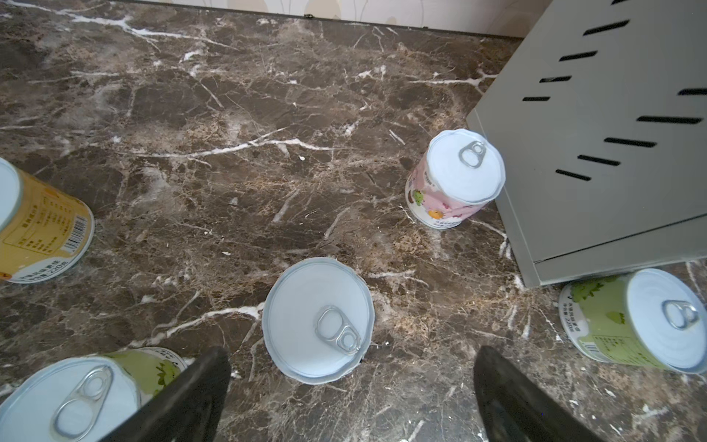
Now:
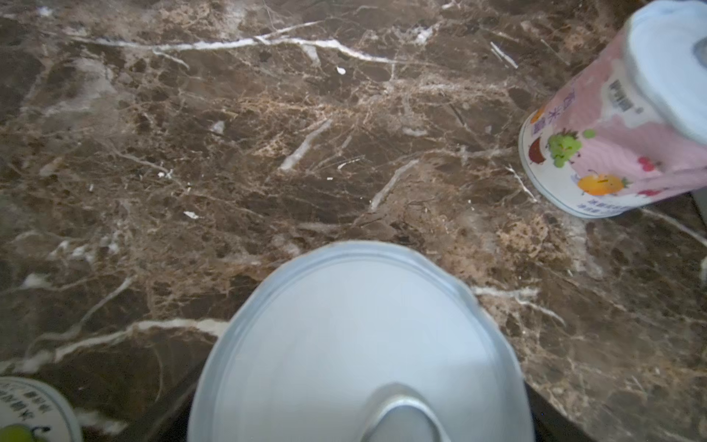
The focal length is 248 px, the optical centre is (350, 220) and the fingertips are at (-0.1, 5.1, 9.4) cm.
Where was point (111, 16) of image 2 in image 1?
[158, 138]
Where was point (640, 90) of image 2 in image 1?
[431, 177]
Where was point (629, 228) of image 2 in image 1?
[463, 231]
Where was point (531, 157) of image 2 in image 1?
[409, 200]
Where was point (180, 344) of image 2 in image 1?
[231, 321]
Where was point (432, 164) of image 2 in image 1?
[357, 209]
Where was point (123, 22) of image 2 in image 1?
[166, 141]
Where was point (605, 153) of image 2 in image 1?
[431, 200]
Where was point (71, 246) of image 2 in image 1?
[163, 278]
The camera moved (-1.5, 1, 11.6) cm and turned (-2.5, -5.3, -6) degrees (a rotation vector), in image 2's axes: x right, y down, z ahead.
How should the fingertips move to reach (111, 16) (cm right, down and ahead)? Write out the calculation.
Match in image 1: (158, 138)
Lens distortion: small
Corrected for the turn = (158, 138) rotated by (2.5, 5.3, 6) degrees = (199, 114)
Parallax in y = 114 - 16 = 98 px
Pixels from centre = 114 - 220 = -106 px
Depth = (focal length × move down - pixels from centre × move ahead) / parallax = (248 × 1 - (-106) × 11.6) / 98 = (248 - (-1229.6)) / 98 = 1477.6 / 98 = 15.1 cm
Right of the camera ≈ -14.6 cm
Down from the camera ≈ -11.7 cm
From the fingertips = (right, down, depth) - fingertips = (-14.6, -11.7, 15.1) - (-0.1, 5.1, 9.4) = (-14.5, -16.8, 5.7) cm
Between the fingers? no
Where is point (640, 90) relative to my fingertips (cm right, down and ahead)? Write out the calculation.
Match in image 1: (431, 177)
Lens distortion: small
Corrected for the turn = (431, 177) rotated by (2.5, 5.3, 6) degrees = (463, 174)
Parallax in x = 463 - 640 = -177 px
Pixels from centre = 463 - 350 = 113 px
Depth = (focal length × move right - pixels from centre × move ahead) / parallax = (248 × (-1.5) - 113 × 11.6) / (-177) = (-372 - 1310.8) / (-177) = -1682.8 / (-177) = 9.5 cm
Right of the camera ≈ 11.1 cm
Down from the camera ≈ -4.7 cm
From the fingertips = (right, down, depth) - fingertips = (11.1, -4.7, 9.5) - (-0.1, 5.1, 9.4) = (11.2, -9.8, 0.1) cm
Between the fingers? no
